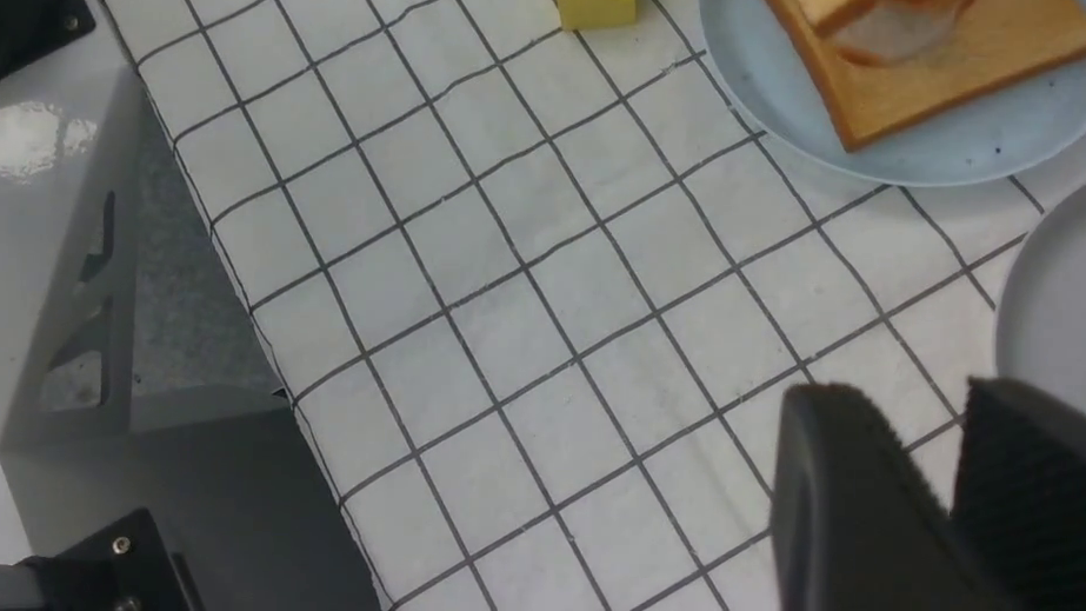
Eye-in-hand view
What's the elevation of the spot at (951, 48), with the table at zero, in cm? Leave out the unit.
1.8

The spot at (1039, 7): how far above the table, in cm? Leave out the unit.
1.8

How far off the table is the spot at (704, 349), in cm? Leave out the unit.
0.0

